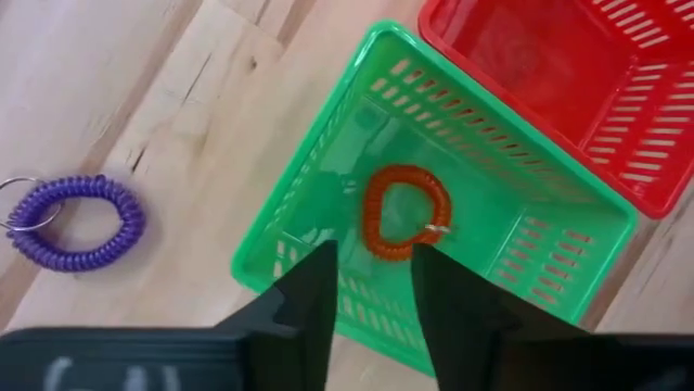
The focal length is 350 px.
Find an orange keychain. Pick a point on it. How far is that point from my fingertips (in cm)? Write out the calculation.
Where the fingertips would meet: at (382, 260), depth ≈ 11.0 cm
Orange keychain: at (413, 175), depth ≈ 18.7 cm
Ahead = object depth − fingertip depth = 18.7 − 11.0 = 7.7 cm
Right of the fingertips ≈ 2.4 cm
Down from the fingertips ≈ -3.2 cm
Straight-line distance = √(ahead² + right² + down²) = √(7.7² + 2.4² + (-3.2)²) = 8.7 cm
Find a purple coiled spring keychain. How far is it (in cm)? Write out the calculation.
Pixel: (49, 194)
Edges: (71, 177), (74, 271)
Span in the image = √((74 − 71)² + (271 − 177)²) = 94 px
Physical span ≈ 4.4 cm
Depth = focal length × physical span ÷ span in the image = 350 × 4.4 ÷ 94 = 16.4 cm
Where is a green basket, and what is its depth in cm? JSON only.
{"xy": [543, 222], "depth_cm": 19.8}
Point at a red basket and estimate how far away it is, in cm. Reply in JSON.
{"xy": [583, 61], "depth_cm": 20.7}
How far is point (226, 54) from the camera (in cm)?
16.8
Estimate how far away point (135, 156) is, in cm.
16.5
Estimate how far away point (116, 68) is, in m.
0.156
